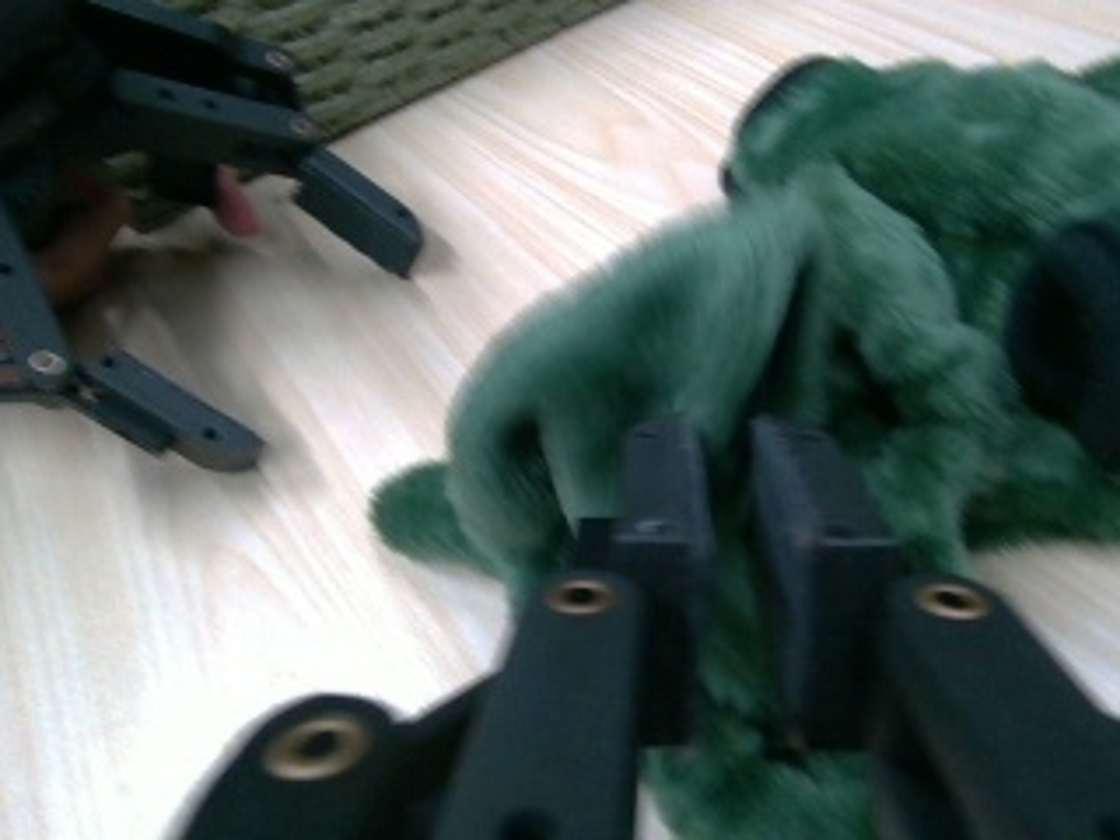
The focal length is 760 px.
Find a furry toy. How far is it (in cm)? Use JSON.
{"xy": [1030, 271], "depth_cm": 12.9}
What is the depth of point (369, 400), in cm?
21.5
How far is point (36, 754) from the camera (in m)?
0.165
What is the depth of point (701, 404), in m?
0.106
